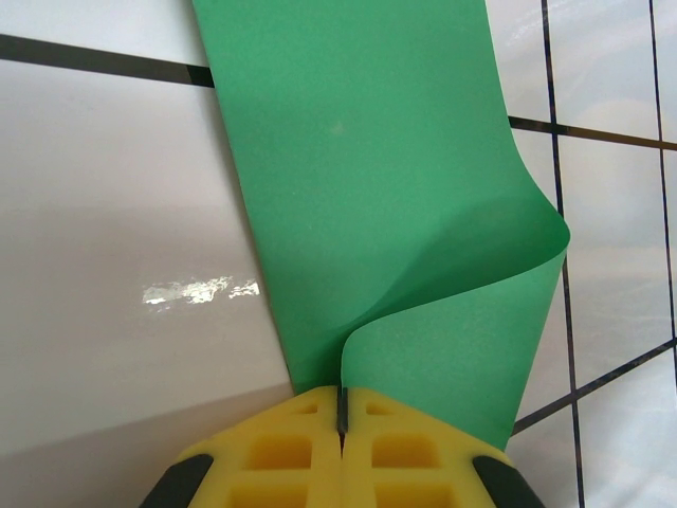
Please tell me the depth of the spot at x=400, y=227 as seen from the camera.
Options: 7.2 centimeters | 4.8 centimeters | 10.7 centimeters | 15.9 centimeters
10.7 centimeters
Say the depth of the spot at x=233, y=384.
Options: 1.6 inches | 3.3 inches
3.3 inches
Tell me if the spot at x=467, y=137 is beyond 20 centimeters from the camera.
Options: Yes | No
No
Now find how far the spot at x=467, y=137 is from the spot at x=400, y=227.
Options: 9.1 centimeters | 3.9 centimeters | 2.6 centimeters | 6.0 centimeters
3.9 centimeters
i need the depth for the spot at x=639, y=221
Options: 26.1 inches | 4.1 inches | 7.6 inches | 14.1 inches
7.6 inches
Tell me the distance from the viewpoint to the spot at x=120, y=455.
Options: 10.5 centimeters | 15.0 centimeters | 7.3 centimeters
7.3 centimeters
